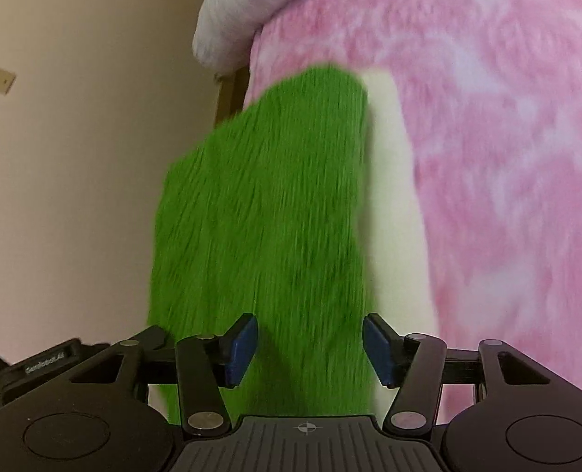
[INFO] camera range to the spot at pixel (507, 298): 17.9cm
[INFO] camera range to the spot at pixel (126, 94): 113.2cm
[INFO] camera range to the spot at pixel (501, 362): 7.5cm
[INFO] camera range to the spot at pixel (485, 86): 21.8cm
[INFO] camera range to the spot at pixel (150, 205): 114.7cm
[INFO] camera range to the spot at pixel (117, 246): 103.8cm
